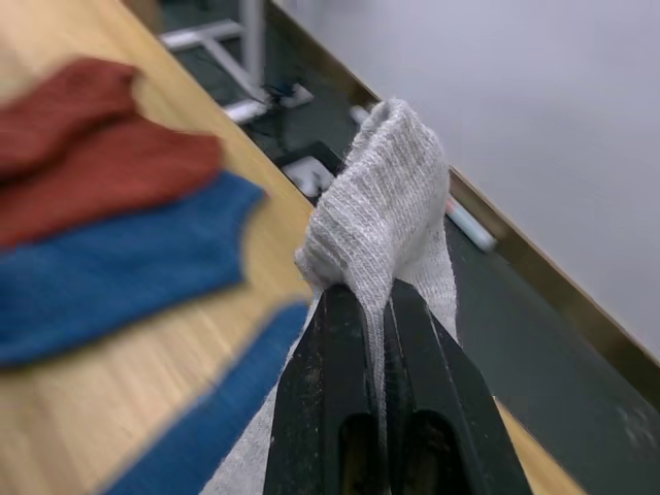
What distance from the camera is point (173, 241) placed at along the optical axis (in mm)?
246

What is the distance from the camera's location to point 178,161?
0.902 ft

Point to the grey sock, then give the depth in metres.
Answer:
(383, 196), 0.089 metres

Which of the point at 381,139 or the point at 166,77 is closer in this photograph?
the point at 381,139

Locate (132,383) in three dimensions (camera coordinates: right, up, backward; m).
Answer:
(-0.104, -0.072, -0.210)

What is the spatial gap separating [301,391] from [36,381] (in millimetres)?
209

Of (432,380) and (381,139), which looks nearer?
(432,380)

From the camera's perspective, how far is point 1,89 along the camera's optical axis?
1.070 feet

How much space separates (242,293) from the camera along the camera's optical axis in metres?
0.25

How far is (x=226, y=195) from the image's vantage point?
27.0 cm

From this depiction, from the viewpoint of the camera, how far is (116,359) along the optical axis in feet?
0.71

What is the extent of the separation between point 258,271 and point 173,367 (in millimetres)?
75

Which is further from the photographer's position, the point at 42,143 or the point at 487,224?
the point at 487,224

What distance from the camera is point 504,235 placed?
114.0 centimetres

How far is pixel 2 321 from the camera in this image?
0.20m

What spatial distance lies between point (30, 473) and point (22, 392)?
0.04 metres

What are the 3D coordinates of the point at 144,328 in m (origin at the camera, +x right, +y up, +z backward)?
(-0.105, -0.047, -0.226)

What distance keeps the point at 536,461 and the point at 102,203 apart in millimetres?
290
